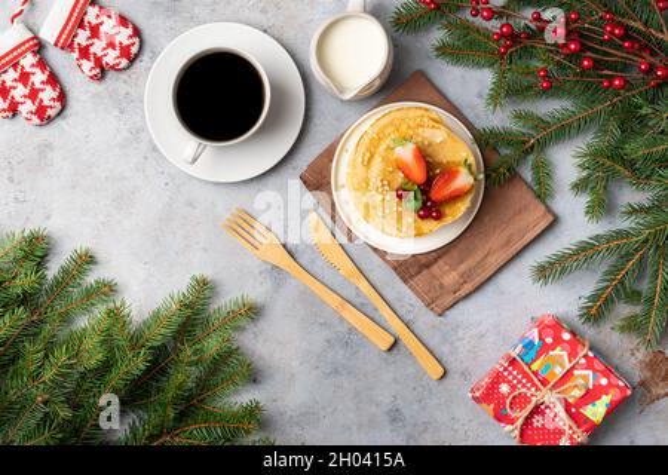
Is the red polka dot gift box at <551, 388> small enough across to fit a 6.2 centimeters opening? No
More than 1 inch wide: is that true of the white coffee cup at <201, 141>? Yes
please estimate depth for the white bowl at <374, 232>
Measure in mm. Around 1055 millimeters
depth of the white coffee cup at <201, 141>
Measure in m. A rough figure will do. Around 1.02 meters
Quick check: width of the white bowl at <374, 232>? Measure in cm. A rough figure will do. Around 14 centimeters
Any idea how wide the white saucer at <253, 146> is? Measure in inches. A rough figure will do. Around 6 inches
